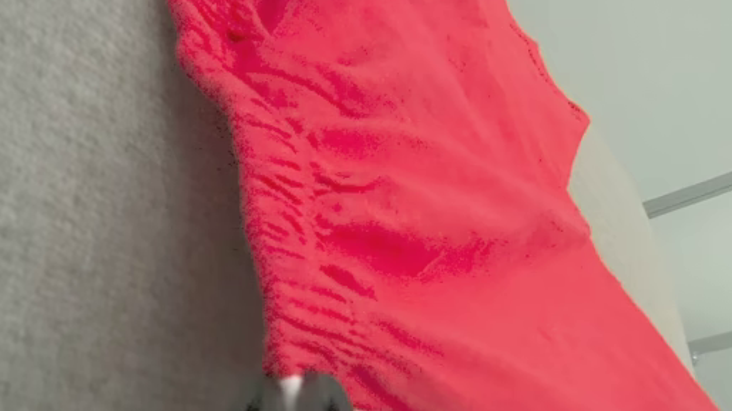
point 689,157 vs the garment at 392,196 depth delta: 100.5 cm.
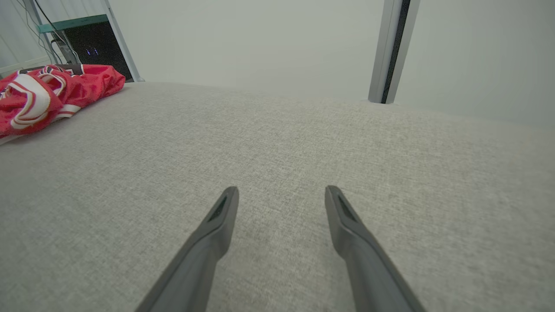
point 133,21 vs point 296,39 depth delta: 21.7 cm.
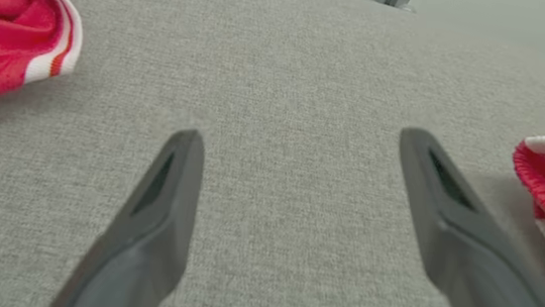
point 400,100 vs point 190,149 depth delta: 18.3 cm.
